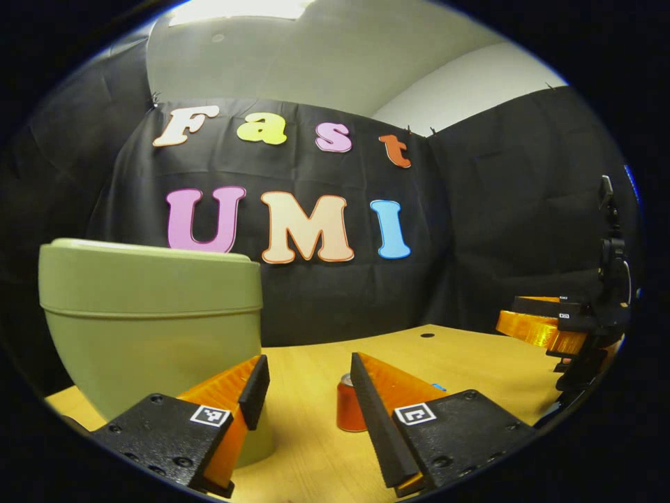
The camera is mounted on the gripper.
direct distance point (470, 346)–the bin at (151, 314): 72.3 cm.
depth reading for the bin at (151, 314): 10.2 cm.
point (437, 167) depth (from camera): 111.0 cm.
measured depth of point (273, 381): 39.7 cm.
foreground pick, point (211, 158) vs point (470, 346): Point (470, 346).
